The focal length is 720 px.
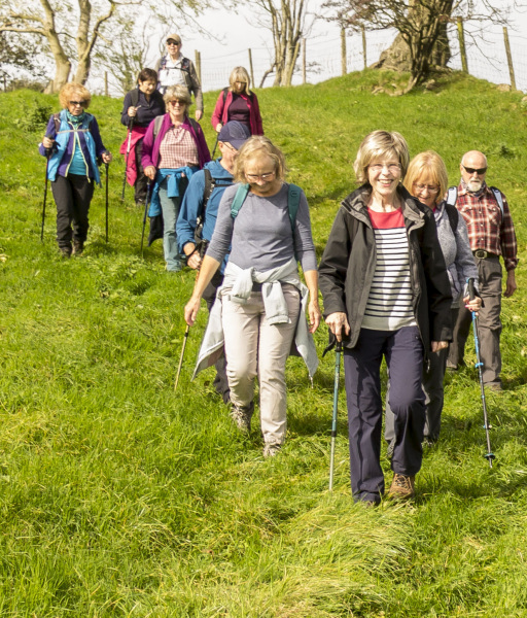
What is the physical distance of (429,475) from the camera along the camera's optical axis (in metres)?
4.84

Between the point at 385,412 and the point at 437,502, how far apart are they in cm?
134

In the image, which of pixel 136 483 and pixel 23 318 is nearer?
pixel 136 483

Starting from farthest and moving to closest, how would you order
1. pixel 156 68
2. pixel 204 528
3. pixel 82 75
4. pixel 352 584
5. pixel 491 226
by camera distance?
1. pixel 82 75
2. pixel 156 68
3. pixel 491 226
4. pixel 204 528
5. pixel 352 584

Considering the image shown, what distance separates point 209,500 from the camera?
4492mm

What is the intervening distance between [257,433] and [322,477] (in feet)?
3.00

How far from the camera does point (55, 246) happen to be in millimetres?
9867

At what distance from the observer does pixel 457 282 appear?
5.70 metres

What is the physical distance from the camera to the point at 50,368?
6203mm

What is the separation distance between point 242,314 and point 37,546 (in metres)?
2.10

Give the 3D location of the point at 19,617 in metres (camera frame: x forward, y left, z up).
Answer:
(3.21, 1.09, -1.37)

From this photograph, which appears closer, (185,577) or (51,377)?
(185,577)

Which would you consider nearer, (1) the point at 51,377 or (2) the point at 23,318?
(1) the point at 51,377

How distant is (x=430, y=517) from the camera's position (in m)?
4.22

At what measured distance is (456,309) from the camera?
19.9 feet

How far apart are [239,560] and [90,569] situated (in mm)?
774

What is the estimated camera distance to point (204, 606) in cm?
342

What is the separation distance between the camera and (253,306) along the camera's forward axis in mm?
5113

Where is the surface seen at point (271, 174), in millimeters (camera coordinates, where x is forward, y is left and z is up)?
(4945, -53, 918)

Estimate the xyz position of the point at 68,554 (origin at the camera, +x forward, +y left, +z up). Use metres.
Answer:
(3.71, 1.00, -1.26)

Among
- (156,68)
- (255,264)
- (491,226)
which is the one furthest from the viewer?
(156,68)

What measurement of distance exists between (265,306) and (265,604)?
2.17 meters

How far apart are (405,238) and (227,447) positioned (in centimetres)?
202
